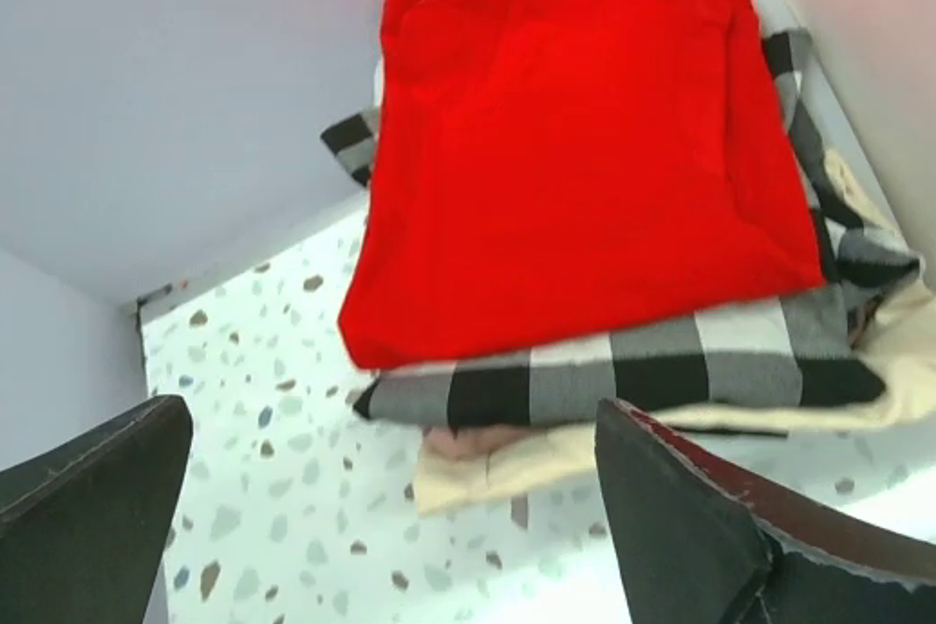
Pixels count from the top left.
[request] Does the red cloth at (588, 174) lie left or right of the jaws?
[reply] right
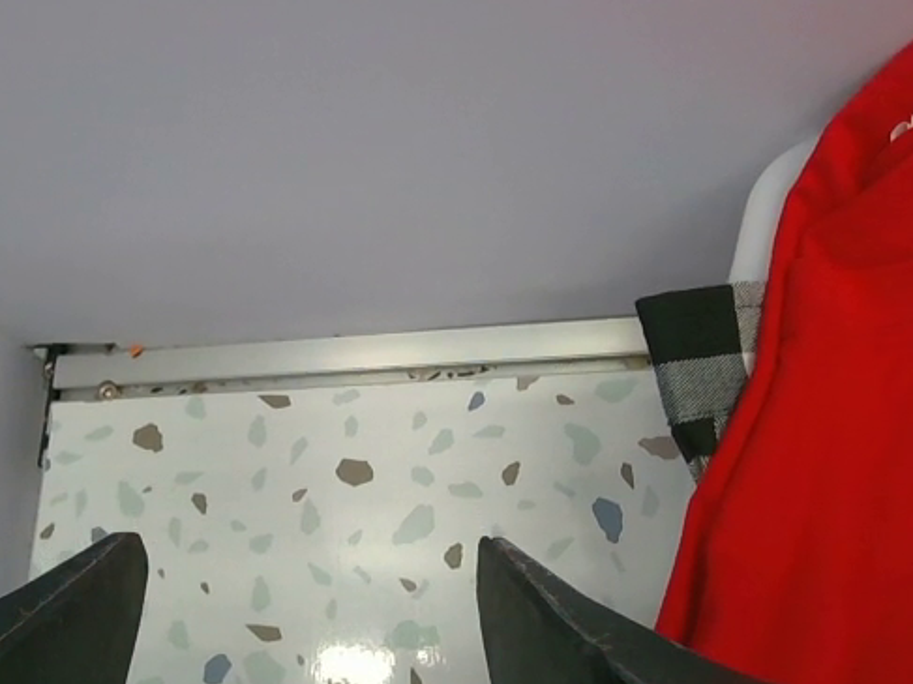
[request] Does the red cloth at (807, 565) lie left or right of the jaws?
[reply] right
